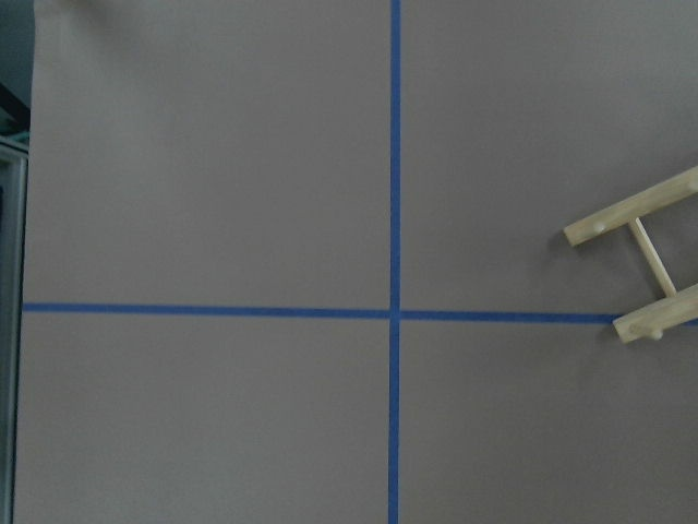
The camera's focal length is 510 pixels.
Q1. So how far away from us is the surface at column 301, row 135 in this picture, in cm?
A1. 52.0 centimetres

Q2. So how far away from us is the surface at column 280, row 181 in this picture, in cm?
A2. 52.0 centimetres

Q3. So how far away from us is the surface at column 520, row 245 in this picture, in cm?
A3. 49.4 centimetres

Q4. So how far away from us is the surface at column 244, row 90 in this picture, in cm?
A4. 52.7 centimetres

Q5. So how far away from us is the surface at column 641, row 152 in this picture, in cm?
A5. 48.6 centimetres

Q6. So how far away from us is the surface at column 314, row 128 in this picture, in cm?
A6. 51.9 centimetres

